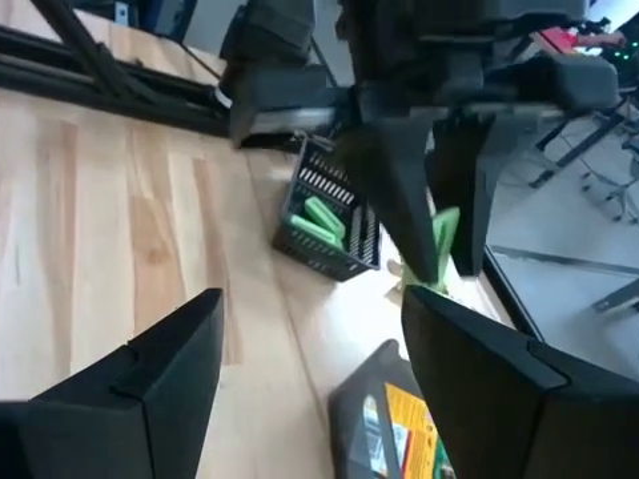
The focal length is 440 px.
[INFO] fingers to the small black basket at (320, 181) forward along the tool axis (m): 0.43
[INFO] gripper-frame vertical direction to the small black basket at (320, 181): down
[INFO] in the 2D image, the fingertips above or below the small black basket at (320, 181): below
